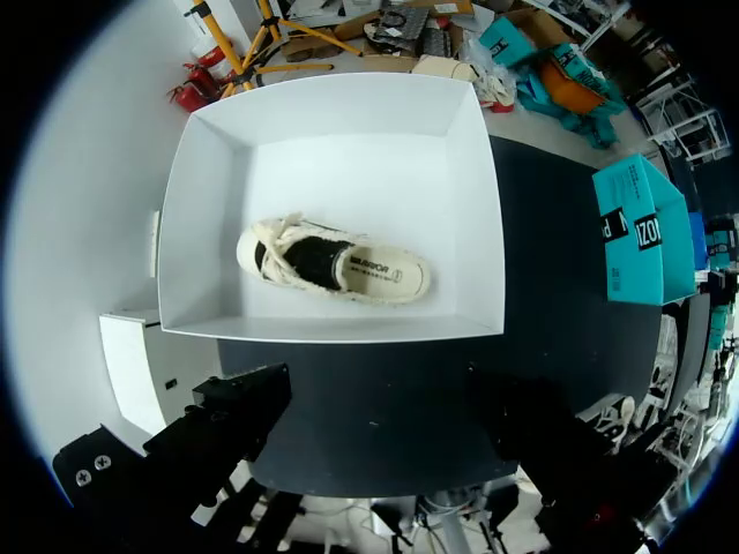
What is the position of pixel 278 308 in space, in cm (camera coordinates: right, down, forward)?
(-14.6, 3.7, 34.2)

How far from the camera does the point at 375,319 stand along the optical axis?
1.085 feet

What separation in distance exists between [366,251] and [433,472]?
41.5cm

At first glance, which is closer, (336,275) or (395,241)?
(336,275)

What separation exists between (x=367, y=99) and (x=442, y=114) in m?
0.109

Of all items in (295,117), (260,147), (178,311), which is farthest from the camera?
(260,147)

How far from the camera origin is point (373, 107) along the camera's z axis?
0.890 feet

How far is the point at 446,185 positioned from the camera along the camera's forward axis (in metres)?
0.343

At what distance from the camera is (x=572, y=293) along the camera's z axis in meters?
0.349

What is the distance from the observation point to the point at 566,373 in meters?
0.350

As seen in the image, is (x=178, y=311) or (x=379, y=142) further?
(x=379, y=142)

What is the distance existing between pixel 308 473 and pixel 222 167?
56.7 cm

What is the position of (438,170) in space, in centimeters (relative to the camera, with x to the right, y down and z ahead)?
(9.6, -17.6, 34.2)

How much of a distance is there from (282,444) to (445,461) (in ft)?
0.972

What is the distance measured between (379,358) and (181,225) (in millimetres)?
336

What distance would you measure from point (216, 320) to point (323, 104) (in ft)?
1.108

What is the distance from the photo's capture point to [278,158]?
0.339 m

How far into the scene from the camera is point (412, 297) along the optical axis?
1.006 feet

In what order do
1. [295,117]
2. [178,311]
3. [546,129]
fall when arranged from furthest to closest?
[546,129], [295,117], [178,311]

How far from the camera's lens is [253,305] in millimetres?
342

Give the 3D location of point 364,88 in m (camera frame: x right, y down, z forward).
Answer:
(-0.015, -0.239, 0.228)

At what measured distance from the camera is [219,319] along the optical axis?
1.019 feet

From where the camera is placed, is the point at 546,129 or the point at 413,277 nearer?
the point at 413,277
